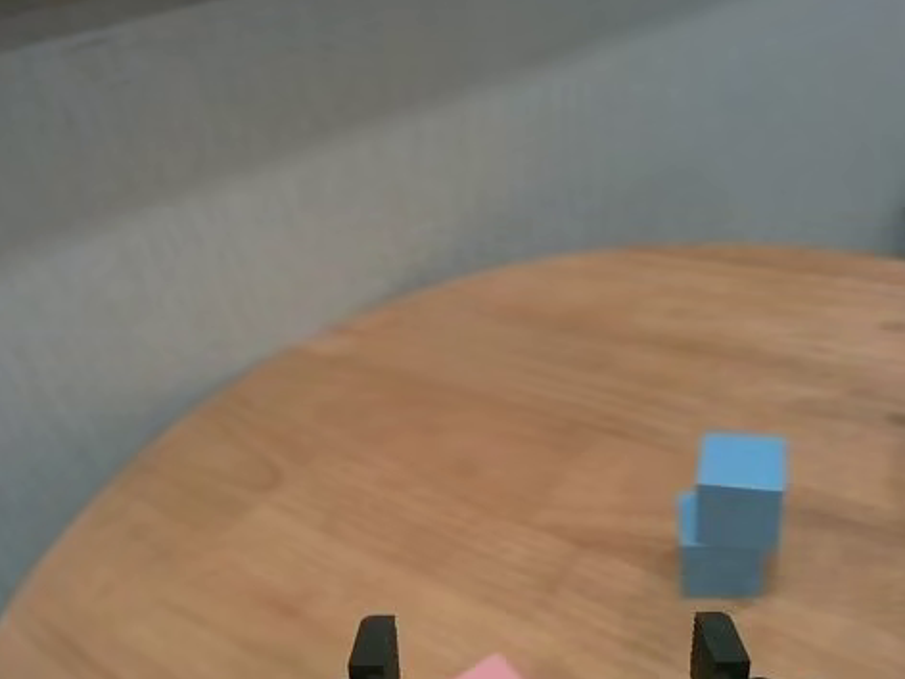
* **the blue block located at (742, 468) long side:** 0.042 m.
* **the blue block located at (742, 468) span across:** 0.029 m.
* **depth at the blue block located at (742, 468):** 0.267 m.
